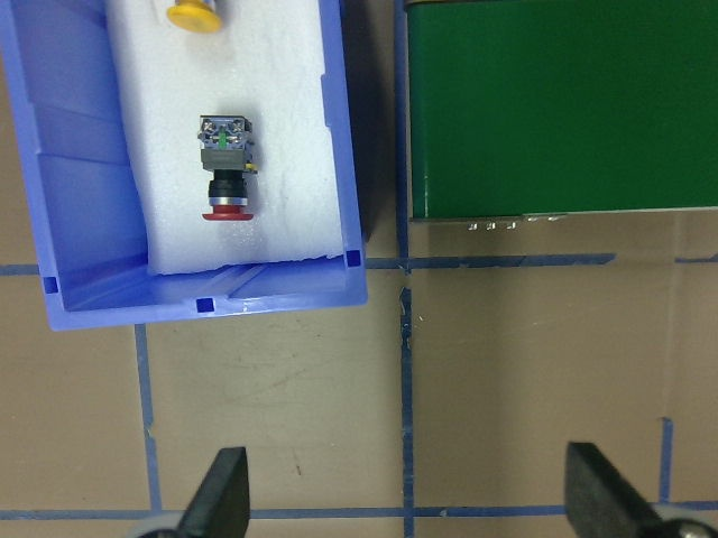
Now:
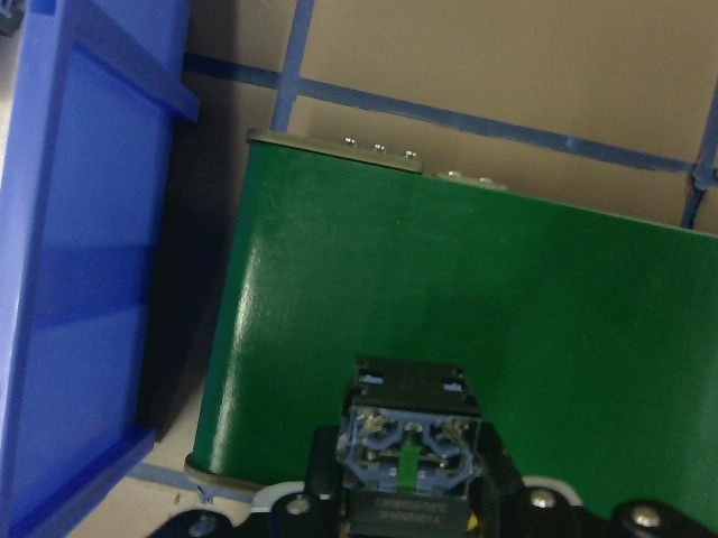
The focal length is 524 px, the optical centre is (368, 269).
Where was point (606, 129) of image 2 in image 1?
out of view
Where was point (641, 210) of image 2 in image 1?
out of view
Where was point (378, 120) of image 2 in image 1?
out of view
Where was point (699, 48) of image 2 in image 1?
out of view
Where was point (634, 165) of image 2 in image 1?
out of view
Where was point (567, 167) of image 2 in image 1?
out of view
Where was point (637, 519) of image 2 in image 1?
on the gripper
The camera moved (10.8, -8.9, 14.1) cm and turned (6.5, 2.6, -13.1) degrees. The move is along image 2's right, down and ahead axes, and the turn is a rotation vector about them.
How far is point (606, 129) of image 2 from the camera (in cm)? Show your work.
In image 1: out of view, so can't triangulate
Estimated depth ≈ 31.0 cm
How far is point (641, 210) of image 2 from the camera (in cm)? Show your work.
In image 1: out of view, so can't triangulate
Estimated depth ≈ 31.4 cm
